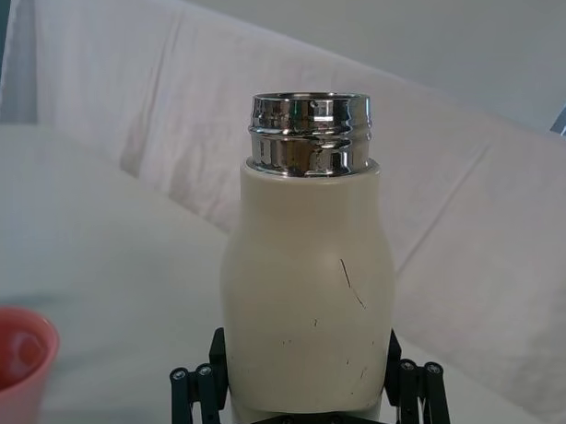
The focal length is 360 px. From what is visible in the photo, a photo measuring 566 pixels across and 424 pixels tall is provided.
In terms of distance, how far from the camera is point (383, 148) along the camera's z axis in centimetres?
51.0

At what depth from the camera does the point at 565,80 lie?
573mm

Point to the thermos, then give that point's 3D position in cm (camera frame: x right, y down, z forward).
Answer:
(307, 308), at (0.8, 3.2, 11.8)

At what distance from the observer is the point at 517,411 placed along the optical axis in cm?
42.6

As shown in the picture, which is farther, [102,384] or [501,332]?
[501,332]

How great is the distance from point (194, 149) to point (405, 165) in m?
0.372

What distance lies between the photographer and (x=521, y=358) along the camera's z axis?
1.559 feet

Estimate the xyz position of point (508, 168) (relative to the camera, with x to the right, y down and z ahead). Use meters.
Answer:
(0.281, -0.055, 0.445)

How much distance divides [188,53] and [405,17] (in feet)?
1.251

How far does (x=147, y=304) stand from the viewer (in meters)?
0.385

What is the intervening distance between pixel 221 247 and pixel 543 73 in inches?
23.00

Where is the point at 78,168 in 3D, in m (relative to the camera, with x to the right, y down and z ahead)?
(-0.350, -0.075, 0.628)

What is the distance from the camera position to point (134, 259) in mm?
448

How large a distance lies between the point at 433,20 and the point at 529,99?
0.207 meters

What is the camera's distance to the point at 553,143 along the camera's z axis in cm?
42.3

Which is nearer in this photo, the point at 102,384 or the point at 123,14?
the point at 102,384

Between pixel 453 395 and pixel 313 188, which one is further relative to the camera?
pixel 453 395

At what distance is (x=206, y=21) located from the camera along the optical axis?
61.2 cm
